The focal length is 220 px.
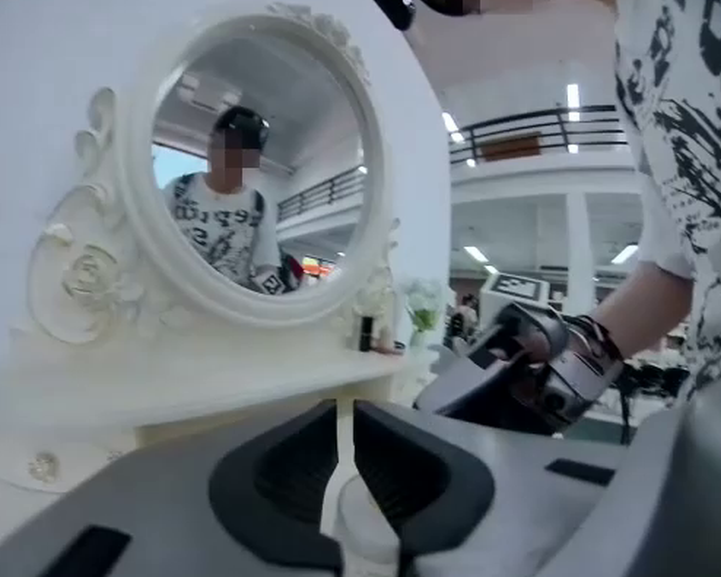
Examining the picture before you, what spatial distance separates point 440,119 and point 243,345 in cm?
134.9

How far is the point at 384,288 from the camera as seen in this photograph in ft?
1.730

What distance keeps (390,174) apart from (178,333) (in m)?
0.538

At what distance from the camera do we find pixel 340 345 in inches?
17.26

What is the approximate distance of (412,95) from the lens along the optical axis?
27.76 inches

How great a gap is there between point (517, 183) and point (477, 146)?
2.963 ft

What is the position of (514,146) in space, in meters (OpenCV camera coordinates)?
(2.035, -1.853, 2.300)

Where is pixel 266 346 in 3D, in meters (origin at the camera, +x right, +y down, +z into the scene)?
(-0.146, 0.091, 0.318)

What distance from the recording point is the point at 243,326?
0.943 ft

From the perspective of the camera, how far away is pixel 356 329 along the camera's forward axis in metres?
0.457

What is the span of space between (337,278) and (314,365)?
174mm

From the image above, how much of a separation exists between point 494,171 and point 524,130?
0.915 m

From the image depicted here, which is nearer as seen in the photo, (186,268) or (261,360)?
(186,268)

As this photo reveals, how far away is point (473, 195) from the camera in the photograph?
2496 millimetres

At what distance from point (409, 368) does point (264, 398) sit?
0.292 meters

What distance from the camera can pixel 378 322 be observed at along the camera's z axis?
0.481 meters

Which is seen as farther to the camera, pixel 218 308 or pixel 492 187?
pixel 492 187

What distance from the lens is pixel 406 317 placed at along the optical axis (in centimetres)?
60.2

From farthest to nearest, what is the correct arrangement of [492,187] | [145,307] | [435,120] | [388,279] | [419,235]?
1. [492,187]
2. [435,120]
3. [419,235]
4. [388,279]
5. [145,307]

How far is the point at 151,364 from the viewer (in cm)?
19.0

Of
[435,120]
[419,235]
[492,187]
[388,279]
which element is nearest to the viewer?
[388,279]

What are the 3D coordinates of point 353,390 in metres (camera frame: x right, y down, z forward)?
(-0.012, 0.215, 0.435)

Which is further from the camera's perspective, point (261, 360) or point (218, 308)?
point (261, 360)
